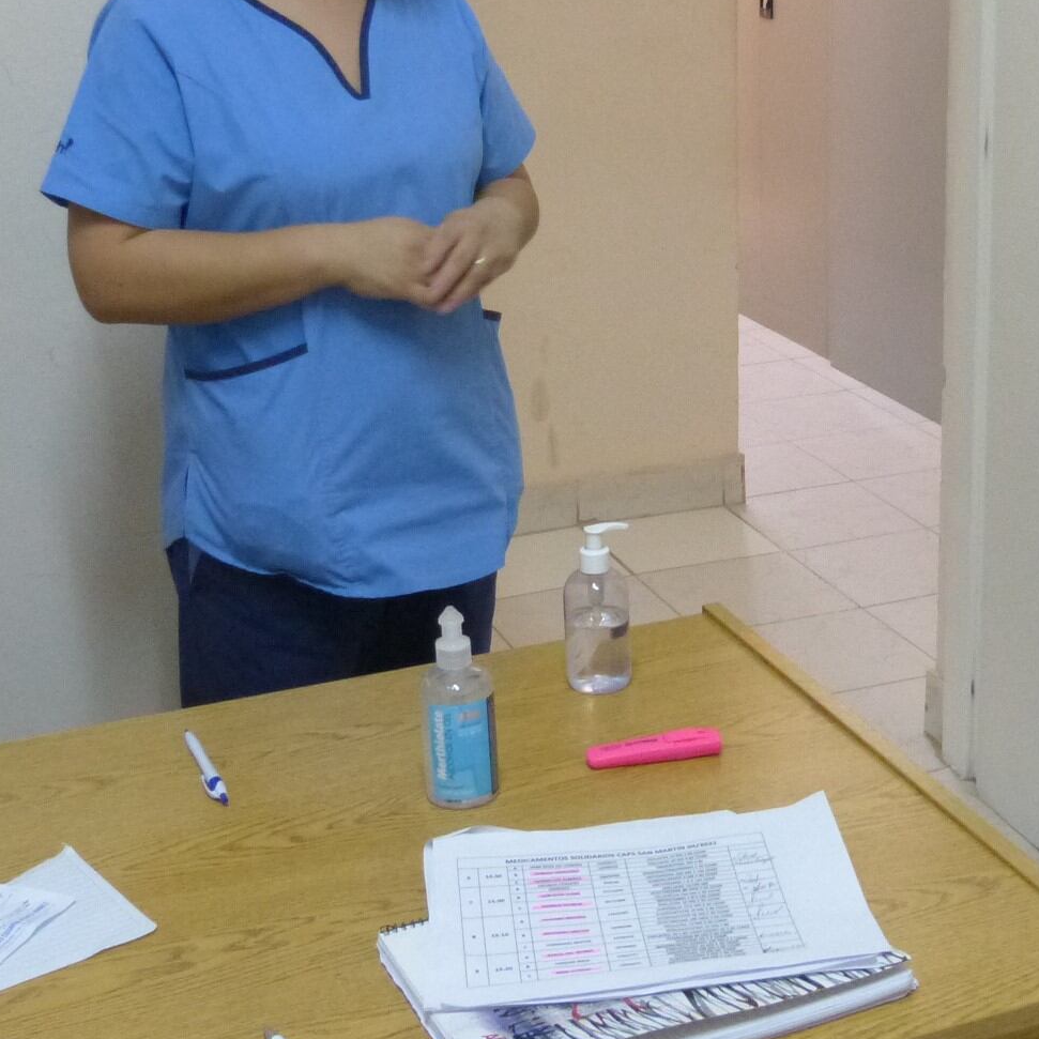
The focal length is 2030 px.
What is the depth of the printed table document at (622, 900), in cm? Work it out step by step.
Edges: (408, 959), (871, 911)
Actual size ≈ 34.0 cm
Size in pixels = √((871 - 408)² + (959 - 911)²) = 465 px
Depth = focal length · actual size / size in pixels = 2030 · 34.0 / 465 = 148.4 cm
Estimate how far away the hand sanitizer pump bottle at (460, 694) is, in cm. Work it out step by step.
Edges: (450, 605), (464, 808)
Actual size ≈ 16.6 cm
Size in pixels = √((464 - 450)² + (808 - 605)²) = 203 px
Depth = focal length · actual size / size in pixels = 2030 · 16.6 / 203 = 166.0 cm
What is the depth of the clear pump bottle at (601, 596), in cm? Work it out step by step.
Edges: (594, 523), (599, 694)
Actual size ≈ 15.8 cm
Size in pixels = √((599 - 594)² + (694 - 523)²) = 171 px
Depth = focal length · actual size / size in pixels = 2030 · 15.8 / 171 = 187.6 cm
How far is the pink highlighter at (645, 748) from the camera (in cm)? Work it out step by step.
Edges: (585, 757), (722, 739)
Actual size ≈ 11.9 cm
Size in pixels = √((722 - 585)² + (757 - 739)²) = 138 px
Depth = focal length · actual size / size in pixels = 2030 · 11.9 / 138 = 175.1 cm
